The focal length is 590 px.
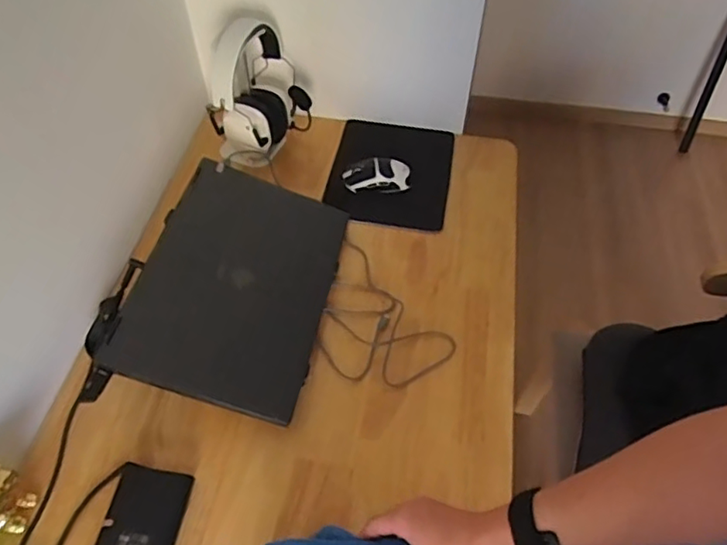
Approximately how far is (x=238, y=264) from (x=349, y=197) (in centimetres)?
24.7

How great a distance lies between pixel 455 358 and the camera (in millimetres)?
828

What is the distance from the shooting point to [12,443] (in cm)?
74.9

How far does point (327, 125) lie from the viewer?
3.616 ft

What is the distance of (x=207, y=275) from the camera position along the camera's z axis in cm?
82.2

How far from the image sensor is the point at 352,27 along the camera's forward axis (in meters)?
1.083

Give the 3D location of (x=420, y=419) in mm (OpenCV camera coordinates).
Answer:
(76, 195, 782)

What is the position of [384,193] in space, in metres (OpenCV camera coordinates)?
(0.036, -0.134, 1.001)

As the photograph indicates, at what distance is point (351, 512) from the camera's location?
703 mm

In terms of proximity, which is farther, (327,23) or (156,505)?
(327,23)

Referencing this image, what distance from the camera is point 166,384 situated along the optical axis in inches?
28.15

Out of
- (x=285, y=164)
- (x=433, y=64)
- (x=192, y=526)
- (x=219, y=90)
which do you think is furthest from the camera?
(x=433, y=64)

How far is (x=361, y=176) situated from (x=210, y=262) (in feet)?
1.009

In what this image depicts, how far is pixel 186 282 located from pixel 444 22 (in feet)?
2.053

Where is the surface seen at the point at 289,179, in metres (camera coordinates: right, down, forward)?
(-0.128, -0.161, 1.011)

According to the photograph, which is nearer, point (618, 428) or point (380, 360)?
point (380, 360)

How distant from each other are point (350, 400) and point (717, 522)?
18.47 inches

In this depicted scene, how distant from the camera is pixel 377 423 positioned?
2.534 ft

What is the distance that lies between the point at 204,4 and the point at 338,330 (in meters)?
0.608

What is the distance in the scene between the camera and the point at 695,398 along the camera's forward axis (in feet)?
2.932

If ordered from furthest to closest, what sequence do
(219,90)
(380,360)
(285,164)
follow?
(285,164)
(219,90)
(380,360)

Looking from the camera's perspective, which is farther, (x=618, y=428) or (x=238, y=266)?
(x=618, y=428)

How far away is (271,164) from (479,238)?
376mm
